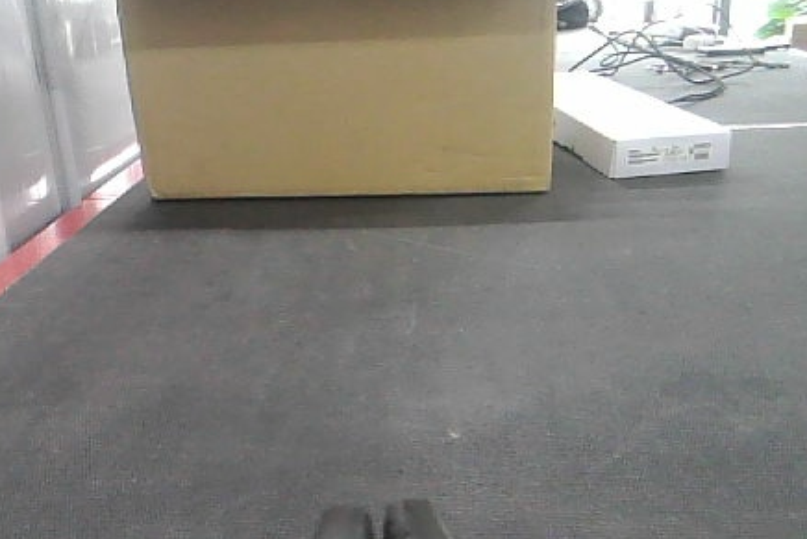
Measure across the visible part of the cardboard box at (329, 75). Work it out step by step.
Physical size: about 45.5 cm
Edges: (130, 80), (552, 71)
Size in pixels = sqrt((552 - 130)^2 + (80 - 71)^2) = 422 px
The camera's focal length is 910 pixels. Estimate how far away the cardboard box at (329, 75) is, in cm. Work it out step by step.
Distance from the camera = focal length * physical size / size in pixels = 910 * 45.5 / 422 = 98.1 cm
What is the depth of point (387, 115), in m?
0.995
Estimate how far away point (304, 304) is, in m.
0.727
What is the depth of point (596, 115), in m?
1.182
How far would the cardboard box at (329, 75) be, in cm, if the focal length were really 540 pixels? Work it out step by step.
Distance from the camera = focal length * physical size / size in pixels = 540 * 45.5 / 422 = 58.2 cm
